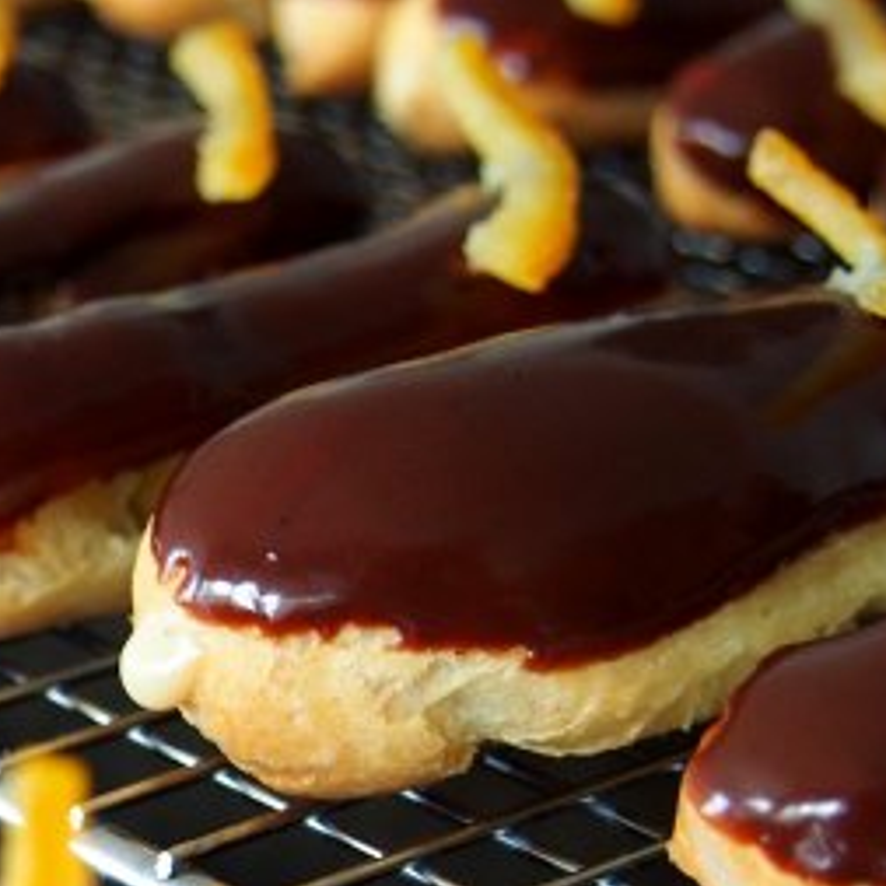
Measure the straight-line distance from the glossy chocolate icing at (141, 379) to the orange peel garnish on éclair at (513, 173).
Options: 3.8 centimetres | 6.5 centimetres | 1.3 centimetres | 2.2 centimetres
6.5 centimetres
